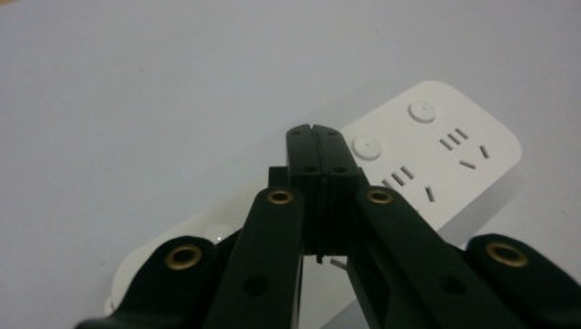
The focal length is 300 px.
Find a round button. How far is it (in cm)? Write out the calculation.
Position in the image: (422, 110)
Edges: (409, 111), (435, 111)
Size in pixels = 435 - 409 = 26 px
Physical size ~ 1.5 cm
Depth = focal length * physical size / size in pixels = 300 * 1.5 / 26 = 17.3 cm
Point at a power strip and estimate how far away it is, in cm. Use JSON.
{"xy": [435, 150], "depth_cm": 15.5}
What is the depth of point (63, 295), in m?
0.144
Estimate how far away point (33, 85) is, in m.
0.214
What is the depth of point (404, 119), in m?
0.165
